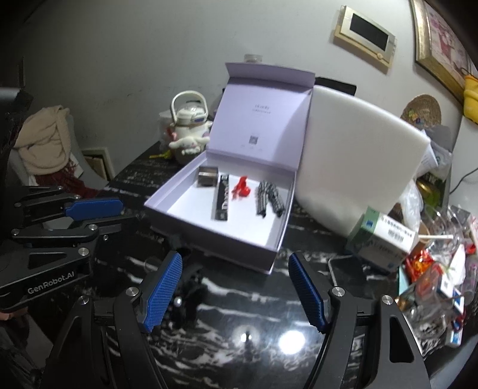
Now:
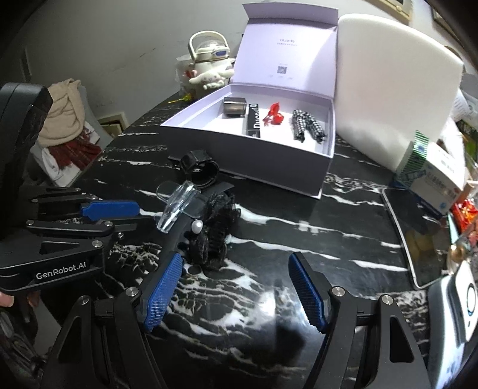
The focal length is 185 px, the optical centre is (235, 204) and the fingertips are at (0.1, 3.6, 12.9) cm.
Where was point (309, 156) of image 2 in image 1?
[260, 249]
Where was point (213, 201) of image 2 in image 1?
[188, 278]
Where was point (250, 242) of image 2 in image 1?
[215, 309]
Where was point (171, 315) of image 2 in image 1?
[162, 356]
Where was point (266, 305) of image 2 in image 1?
[226, 351]
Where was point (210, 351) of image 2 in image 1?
[190, 379]
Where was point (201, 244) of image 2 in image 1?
[180, 308]
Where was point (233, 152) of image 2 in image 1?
[203, 238]
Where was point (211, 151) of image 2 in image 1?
[186, 234]
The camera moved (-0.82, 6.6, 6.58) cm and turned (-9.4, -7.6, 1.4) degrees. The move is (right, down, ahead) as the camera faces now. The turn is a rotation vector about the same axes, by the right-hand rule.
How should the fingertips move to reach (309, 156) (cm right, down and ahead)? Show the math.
Same point in image 1: (260, 249)
Lens distortion: too large to triangulate
Depth ≈ 16.8 cm
Right of the camera ≈ 7.3 cm
Down from the camera ≈ -4.7 cm
From the fingertips = (right, down, depth) - fingertips = (7.3, -4.7, 16.8) - (0.1, 3.6, 12.9) = (7.2, -8.3, 3.9) cm
Between the fingers? no
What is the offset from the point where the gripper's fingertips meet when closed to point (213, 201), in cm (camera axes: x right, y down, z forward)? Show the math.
Same point in image 1: (188, 278)
Lens distortion: too large to triangulate
Depth ≈ 15.5 cm
Right of the camera = (x - centre x) · depth / focal length = (213 - 235) · 15.5 / 185 = -1.8 cm
Down from the camera = (y - centre y) · depth / focal length = (201 - 204) · 15.5 / 185 = -0.3 cm
From the fingertips = (right, down, depth) - fingertips = (-1.8, -0.3, 15.5) - (0.1, 3.6, 12.9) = (-1.9, -3.9, 2.6) cm
Between the fingers? no
